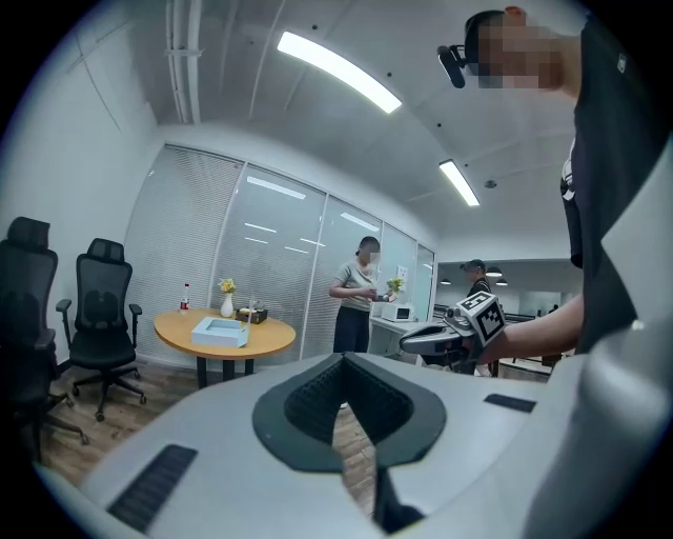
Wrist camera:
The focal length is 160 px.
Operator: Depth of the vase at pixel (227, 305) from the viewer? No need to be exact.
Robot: 114 cm
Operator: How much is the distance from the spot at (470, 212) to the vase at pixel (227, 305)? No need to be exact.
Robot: 497 cm
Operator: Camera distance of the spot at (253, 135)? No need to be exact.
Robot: 150 cm
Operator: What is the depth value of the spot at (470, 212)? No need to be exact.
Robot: 312 cm
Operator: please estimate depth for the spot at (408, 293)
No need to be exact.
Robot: 294 cm
